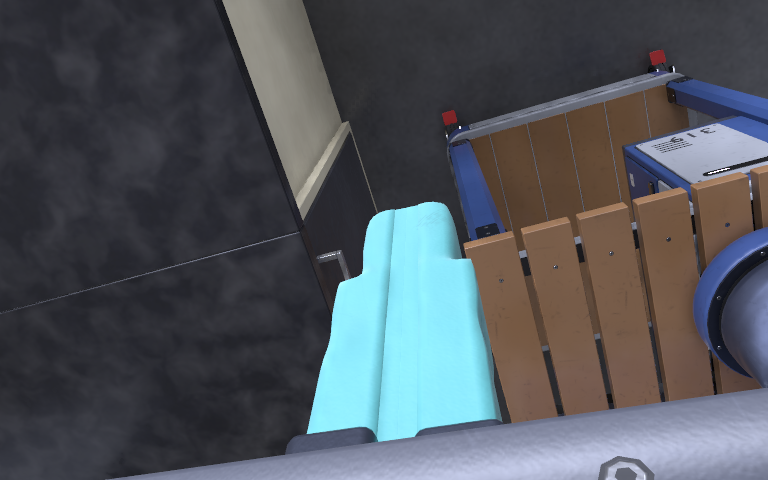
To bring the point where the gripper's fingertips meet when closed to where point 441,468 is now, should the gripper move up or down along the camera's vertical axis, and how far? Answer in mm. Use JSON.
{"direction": "down", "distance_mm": 23}

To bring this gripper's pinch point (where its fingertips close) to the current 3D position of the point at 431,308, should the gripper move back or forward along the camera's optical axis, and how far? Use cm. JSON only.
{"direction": "back", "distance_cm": 4.5}

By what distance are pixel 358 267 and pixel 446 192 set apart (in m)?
0.575

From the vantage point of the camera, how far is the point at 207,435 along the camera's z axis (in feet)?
2.752

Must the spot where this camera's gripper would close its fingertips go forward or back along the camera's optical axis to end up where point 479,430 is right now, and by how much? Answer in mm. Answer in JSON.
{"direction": "back", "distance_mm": 88}

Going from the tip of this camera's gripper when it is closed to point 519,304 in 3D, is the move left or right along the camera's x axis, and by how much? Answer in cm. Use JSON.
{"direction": "right", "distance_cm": 16.9}

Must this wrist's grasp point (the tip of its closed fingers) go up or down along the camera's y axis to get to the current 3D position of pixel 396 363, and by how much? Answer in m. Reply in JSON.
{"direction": "down", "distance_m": 0.020}

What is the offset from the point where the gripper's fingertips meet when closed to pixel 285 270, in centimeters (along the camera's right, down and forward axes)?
(-12.8, 3.7, 59.0)

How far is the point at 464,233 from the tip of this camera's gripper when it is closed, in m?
1.517

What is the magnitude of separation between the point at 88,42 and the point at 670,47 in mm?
1310

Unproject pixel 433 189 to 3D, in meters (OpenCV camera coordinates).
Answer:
(0.131, -0.134, 1.614)

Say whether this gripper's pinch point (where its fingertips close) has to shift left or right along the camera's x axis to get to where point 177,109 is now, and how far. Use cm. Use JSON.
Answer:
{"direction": "left", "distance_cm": 23.8}

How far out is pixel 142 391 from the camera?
81.7 cm

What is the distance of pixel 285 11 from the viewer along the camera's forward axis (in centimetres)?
115.9

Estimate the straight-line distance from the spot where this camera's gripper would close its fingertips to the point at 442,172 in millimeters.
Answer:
1462

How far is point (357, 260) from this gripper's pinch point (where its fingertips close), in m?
0.969

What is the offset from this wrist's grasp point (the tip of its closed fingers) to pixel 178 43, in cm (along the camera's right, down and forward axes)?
(-22.8, -21.1, 50.0)

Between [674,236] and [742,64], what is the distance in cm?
96.9

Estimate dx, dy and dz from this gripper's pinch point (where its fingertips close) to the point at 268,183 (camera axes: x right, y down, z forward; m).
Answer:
(-0.141, -0.066, 0.552)

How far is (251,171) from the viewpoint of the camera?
2.296 ft
